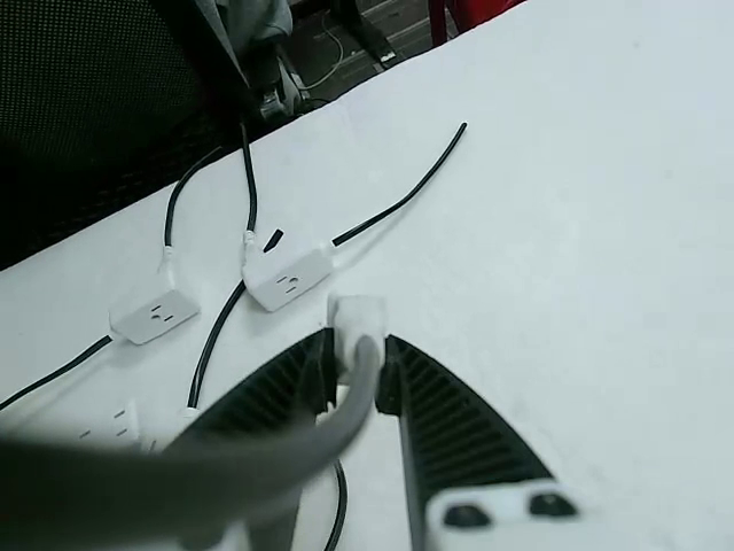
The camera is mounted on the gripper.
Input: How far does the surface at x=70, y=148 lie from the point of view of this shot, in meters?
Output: Its depth is about 0.536 m.
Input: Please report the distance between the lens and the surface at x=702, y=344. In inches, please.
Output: Looks like 9.1 in.
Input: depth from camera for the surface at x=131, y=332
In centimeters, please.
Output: The camera is 32.5 cm from the surface at x=131, y=332.
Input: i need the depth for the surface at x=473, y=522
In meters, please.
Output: That's 0.074 m.
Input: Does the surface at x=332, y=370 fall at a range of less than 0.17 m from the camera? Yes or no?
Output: yes
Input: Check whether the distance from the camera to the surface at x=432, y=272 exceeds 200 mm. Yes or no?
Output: yes
